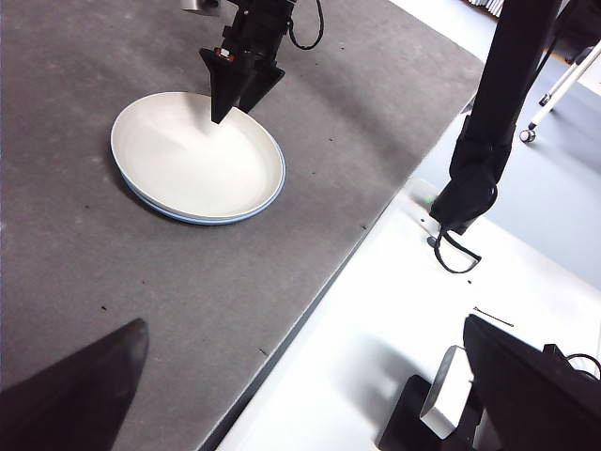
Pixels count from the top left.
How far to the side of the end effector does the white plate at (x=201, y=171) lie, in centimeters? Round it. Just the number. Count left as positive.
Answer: +13
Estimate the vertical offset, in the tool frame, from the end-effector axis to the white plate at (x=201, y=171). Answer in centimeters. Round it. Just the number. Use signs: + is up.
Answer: -5
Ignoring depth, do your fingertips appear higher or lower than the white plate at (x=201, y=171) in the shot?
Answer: lower
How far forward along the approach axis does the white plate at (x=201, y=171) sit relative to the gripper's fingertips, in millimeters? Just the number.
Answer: 418
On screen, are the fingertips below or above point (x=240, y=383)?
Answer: above
